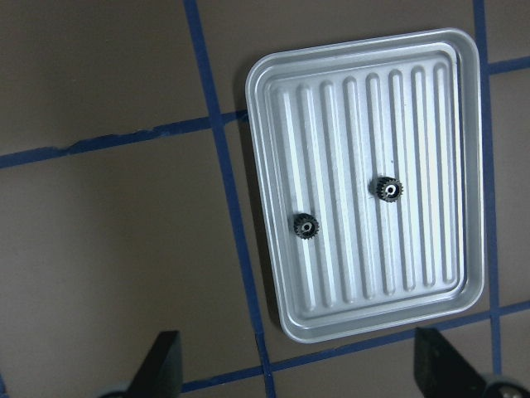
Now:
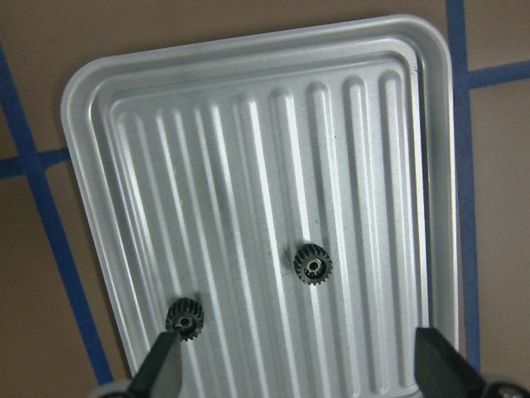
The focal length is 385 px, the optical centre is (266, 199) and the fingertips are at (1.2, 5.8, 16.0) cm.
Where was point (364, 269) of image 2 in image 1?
[421, 195]
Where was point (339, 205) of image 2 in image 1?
[406, 150]
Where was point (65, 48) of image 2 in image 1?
[244, 48]
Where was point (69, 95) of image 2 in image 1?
[250, 77]
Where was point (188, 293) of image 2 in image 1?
[307, 210]
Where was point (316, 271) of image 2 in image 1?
[392, 193]
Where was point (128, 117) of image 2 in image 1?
[278, 92]
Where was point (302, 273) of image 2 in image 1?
[384, 194]
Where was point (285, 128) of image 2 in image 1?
[374, 99]
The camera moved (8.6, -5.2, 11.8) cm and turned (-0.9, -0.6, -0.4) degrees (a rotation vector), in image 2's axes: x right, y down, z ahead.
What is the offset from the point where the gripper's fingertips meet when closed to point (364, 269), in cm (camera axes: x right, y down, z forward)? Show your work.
Match in image 1: (421, 195)
Lens distortion: small
With the camera's turn undone = (421, 195) rotated by (0.9, 0.6, 0.4) degrees = (426, 190)
Shift in y = 190 − 269 = -79 px
Pixels from centre = 190 − 199 = -9 px
Depth = (focal length × move down − pixels from centre × move ahead) ÷ shift = (385 × (-5.2) − (-9) × 11.8) ÷ (-79) = (-2002 − (-106.2)) ÷ (-79) = -1895.8 ÷ (-79) = 24.0 cm
Right of the camera = (x − centre x) × depth ÷ focal length = (364 − 266) × 24.0 ÷ 385 = 6.1 cm
Down from the camera = (y − centre y) × depth ÷ focal length = (269 − 199) × 24.0 ÷ 385 = 4.4 cm
Offset = (right, down, depth) − fingertips = (6.1, 4.4, 24.0) − (1.2, 5.8, 16.0) = (4.9, -1.4, 8.0) cm
Is that point where the fingertips would close? no
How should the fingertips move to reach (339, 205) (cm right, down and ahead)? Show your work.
Match in image 1: (406, 150)
Lens distortion: small
With the camera's turn undone = (406, 150) rotated by (0.9, 0.6, 0.4) degrees = (411, 145)
Shift in x = 411 − 339 = 72 px
Pixels from centre = 411 − 266 = 145 px
Depth = (focal length × move right − pixels from centre × move ahead) ÷ shift = (385 × 8.6 − 145 × 11.8) ÷ 72 = (3311 − 1711) ÷ 72 = 1600 ÷ 72 = 22.2 cm
Right of the camera = (x − centre x) × depth ÷ focal length = (339 − 266) × 22.2 ÷ 385 = 4.2 cm
Down from the camera = (y − centre y) × depth ÷ focal length = (205 − 199) × 22.2 ÷ 385 = 0.3 cm
Offset = (right, down, depth) − fingertips = (4.2, 0.3, 22.2) − (1.2, 5.8, 16.0) = (3.0, -5.5, 6.2) cm
Is that point where the fingertips would close? no
